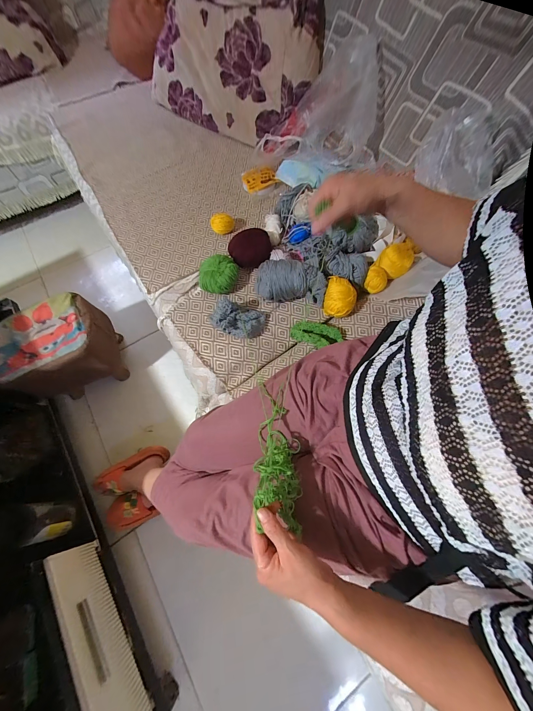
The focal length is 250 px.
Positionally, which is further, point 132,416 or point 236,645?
point 132,416

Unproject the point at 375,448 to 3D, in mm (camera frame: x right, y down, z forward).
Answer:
(141, 120, 322)

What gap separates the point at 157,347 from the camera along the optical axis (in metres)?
0.945

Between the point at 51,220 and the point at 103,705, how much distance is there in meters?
1.739

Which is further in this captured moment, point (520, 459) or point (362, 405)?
point (362, 405)

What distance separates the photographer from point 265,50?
2.784 ft

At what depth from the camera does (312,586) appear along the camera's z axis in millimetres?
262

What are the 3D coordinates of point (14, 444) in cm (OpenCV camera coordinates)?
(-71.1, 25.1, 70.4)

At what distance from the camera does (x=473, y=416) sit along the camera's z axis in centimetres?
20.4

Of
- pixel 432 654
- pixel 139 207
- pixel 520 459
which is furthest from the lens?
pixel 139 207

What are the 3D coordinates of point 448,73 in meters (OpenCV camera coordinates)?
(0.414, -0.641, 0.566)

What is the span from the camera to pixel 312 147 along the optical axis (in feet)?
2.323

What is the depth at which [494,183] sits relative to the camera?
569 mm

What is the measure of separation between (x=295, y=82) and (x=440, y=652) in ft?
4.134

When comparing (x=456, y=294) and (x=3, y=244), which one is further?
(x=3, y=244)

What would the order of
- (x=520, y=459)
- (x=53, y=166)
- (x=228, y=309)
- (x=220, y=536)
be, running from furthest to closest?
(x=53, y=166), (x=228, y=309), (x=220, y=536), (x=520, y=459)

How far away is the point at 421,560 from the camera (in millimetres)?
313

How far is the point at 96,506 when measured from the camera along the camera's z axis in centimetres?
72.0

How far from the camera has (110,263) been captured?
1.138 m

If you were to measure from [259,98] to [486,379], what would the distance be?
3.621 ft

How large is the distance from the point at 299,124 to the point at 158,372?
2.963 feet

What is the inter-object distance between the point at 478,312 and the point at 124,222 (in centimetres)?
82.8

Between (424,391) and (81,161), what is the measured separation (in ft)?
3.773
